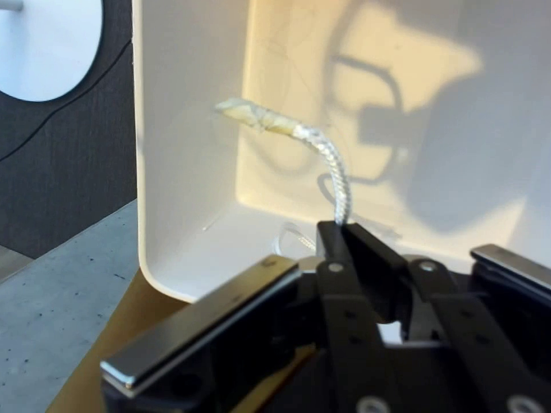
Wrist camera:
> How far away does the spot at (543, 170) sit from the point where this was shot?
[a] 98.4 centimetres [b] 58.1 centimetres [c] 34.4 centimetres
[c]
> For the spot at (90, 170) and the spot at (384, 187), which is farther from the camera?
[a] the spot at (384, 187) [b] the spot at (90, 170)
[b]
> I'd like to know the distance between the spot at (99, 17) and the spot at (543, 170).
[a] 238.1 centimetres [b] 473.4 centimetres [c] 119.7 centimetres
[c]
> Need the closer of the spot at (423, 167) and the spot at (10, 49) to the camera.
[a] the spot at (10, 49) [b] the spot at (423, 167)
[b]
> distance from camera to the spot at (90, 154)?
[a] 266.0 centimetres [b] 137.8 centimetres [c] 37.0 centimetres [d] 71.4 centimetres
[b]
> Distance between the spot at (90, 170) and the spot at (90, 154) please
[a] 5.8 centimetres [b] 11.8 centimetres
[a]
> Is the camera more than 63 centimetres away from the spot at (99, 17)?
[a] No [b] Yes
[b]
